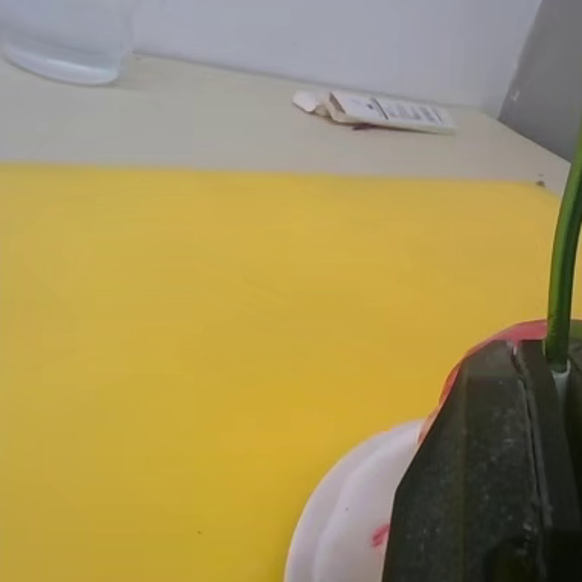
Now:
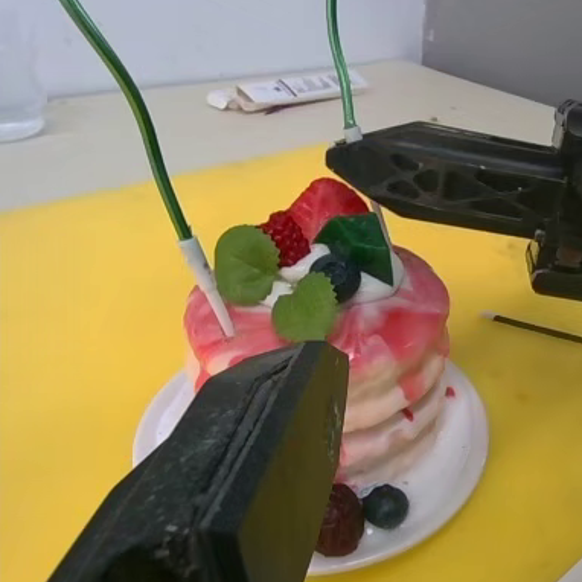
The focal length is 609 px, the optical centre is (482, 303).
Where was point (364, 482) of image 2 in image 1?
out of view
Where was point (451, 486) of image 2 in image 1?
out of view
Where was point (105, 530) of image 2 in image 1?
on the gripper
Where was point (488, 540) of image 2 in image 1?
out of view
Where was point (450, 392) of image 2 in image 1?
out of view
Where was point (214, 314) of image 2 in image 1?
hidden
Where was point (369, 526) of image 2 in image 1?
out of view
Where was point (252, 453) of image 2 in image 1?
on the gripper
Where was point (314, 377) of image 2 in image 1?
on the gripper
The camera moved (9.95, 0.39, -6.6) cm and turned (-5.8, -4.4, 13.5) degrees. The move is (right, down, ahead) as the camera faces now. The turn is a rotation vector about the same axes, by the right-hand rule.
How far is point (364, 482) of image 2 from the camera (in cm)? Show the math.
In image 1: out of view, so can't triangulate
Estimated depth ≈ 18.5 cm
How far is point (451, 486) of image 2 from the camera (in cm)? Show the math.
In image 1: out of view, so can't triangulate
Estimated depth ≈ 19.9 cm
